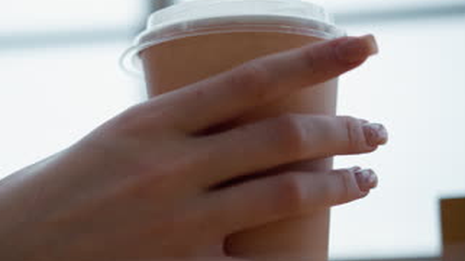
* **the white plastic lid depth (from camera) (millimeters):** 345
